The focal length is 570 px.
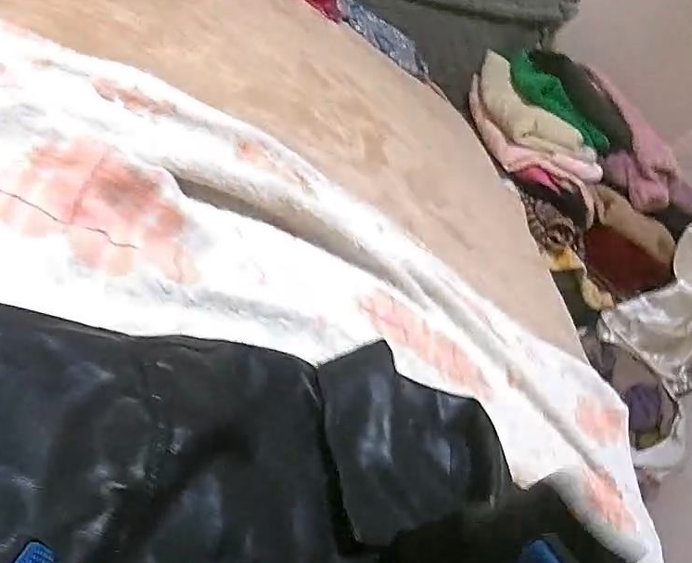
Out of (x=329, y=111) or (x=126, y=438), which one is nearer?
(x=126, y=438)

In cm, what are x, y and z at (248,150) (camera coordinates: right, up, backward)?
(-8.2, 11.6, -48.7)

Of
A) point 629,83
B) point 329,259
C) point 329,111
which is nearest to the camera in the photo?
point 329,259

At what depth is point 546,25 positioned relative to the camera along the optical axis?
1840 mm

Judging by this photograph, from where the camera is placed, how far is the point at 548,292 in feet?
3.49

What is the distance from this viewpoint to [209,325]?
33.4 cm

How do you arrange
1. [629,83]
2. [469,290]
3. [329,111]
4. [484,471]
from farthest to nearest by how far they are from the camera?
1. [629,83]
2. [329,111]
3. [469,290]
4. [484,471]

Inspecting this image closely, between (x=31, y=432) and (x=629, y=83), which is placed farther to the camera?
(x=629, y=83)

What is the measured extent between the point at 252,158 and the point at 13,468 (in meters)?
0.36

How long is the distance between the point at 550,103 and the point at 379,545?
161.4 cm

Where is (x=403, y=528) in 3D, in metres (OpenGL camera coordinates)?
(0.035, -0.138, -0.304)

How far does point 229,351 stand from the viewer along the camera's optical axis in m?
0.29

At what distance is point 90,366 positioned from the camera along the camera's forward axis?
0.703ft

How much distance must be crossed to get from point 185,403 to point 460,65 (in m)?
1.89

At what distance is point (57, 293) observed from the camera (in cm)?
26.8

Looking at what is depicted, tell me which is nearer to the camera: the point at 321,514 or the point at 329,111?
the point at 321,514

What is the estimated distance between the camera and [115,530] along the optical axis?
17.5cm

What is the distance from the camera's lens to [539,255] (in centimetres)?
122.5

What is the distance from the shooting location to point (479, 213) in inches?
40.91

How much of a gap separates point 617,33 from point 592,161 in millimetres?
809

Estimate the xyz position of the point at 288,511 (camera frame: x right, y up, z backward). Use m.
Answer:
(-0.027, -0.113, -0.265)

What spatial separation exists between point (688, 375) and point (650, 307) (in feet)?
0.93

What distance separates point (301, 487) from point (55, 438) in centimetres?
13.8
